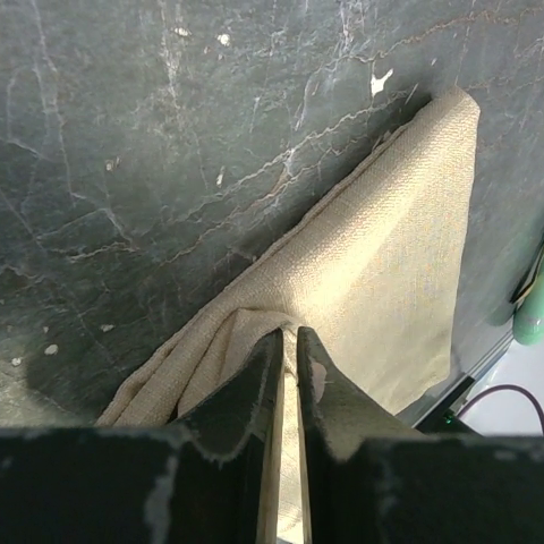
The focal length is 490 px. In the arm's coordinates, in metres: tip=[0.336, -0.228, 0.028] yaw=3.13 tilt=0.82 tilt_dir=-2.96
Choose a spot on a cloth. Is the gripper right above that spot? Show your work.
Cloth: pixel (355, 278)
Spot straight below the gripper: (270, 322)
Gap right in the picture ≈ 0.037 m
Gap up in the picture ≈ -0.004 m
Picture right, in the arm's axes = (cos(yaw), sin(yaw)) = (cos(3.13), sin(3.13)) = (-1.000, 0.012)
Picture up, in the arm's axes = (-sin(yaw), cos(yaw)) = (-0.012, -1.000)
Move = gap right × picture right + gap up × picture up = 0.037 × (-1.000, 0.012) + (-0.004) × (-0.012, -1.000) = (-0.037, 0.004) m
Target = tip + move = (0.336, -0.228) + (-0.037, 0.004) = (0.299, -0.224) m
Length of the move = √((-0.037)² + 0.004²) = 0.037 m
Lined up (within 0.02 m)? 0.037 ≥ 0.02, so no
